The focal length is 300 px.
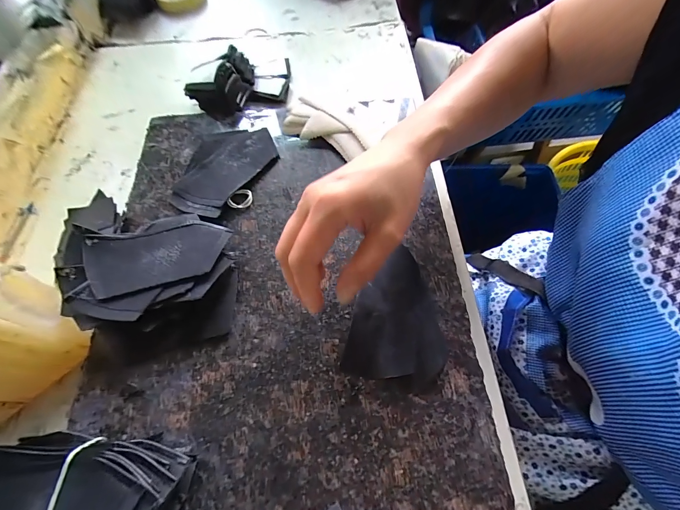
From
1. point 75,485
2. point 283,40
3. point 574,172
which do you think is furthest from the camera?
point 574,172

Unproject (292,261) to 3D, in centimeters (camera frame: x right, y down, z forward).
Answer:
(-3.2, 0.4, 20.6)

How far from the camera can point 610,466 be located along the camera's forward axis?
0.290 m

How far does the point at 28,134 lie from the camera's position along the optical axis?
39.7cm

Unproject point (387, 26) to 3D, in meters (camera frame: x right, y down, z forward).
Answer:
(0.079, -0.379, 0.499)

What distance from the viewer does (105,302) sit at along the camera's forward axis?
265mm

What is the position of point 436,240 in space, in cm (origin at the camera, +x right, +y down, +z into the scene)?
(10.3, -1.5, 32.0)

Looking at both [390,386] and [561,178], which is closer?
[390,386]

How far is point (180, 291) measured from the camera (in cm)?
27.1

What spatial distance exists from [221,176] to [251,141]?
0.063m

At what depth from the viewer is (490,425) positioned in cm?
24.7

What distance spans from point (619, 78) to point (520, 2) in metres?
0.456

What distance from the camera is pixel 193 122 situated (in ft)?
1.322

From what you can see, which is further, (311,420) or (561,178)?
(561,178)

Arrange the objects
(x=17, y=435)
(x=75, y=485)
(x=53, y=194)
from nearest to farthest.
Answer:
(x=75, y=485), (x=17, y=435), (x=53, y=194)

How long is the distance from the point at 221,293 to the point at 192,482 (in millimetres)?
153

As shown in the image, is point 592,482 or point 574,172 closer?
point 592,482

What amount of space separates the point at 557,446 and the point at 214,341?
36.2 centimetres

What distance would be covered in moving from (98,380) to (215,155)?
261 millimetres

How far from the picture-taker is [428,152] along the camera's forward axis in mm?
225

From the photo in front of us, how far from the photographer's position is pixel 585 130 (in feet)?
2.388

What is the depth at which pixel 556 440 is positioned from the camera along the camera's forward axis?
310 millimetres

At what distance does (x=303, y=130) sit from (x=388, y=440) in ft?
1.133
